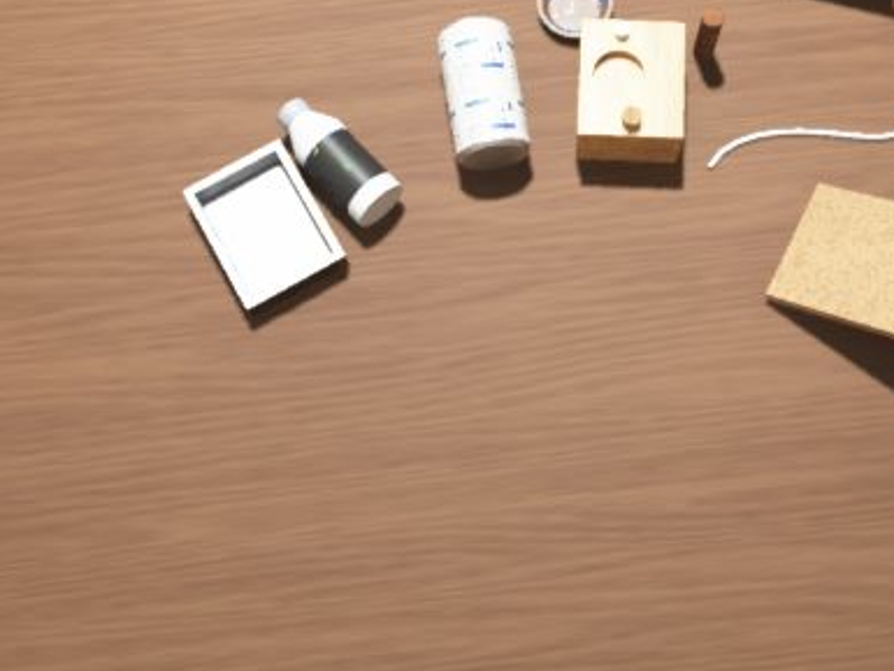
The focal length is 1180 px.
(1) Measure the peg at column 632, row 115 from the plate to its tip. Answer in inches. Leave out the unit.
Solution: 0.4
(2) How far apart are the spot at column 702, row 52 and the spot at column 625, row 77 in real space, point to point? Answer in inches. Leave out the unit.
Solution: 3.5
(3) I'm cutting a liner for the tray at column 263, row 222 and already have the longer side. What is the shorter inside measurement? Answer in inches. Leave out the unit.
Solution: 3.2
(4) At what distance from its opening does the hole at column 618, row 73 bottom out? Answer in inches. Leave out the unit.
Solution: 0.4
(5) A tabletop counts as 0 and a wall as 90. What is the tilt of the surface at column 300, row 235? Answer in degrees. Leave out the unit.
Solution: 0
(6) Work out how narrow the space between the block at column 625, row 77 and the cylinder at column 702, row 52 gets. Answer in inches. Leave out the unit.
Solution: 0.5
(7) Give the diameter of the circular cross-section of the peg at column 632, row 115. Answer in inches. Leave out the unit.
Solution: 0.7
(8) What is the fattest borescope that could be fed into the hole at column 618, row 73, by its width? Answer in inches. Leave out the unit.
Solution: 1.8
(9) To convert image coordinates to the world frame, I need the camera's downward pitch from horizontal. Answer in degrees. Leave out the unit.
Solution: 77
